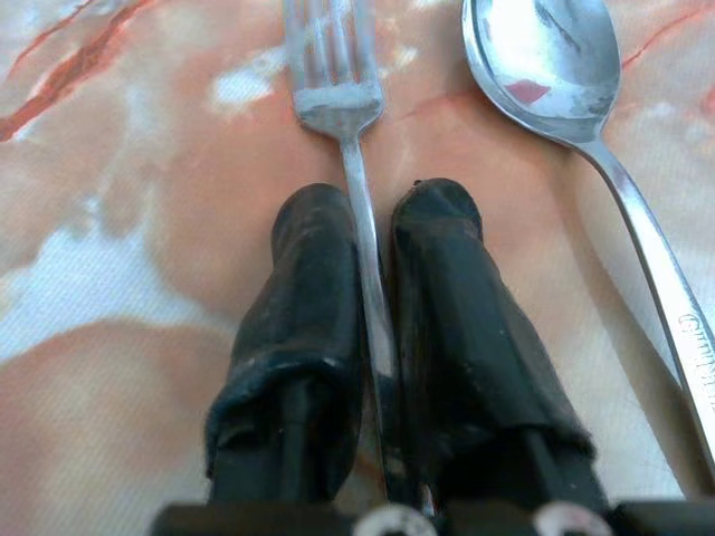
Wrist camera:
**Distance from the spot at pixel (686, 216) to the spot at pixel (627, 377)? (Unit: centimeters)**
~4.2 cm.

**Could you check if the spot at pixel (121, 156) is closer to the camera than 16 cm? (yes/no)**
Yes.

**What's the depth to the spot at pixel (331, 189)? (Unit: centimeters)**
~9.5 cm.

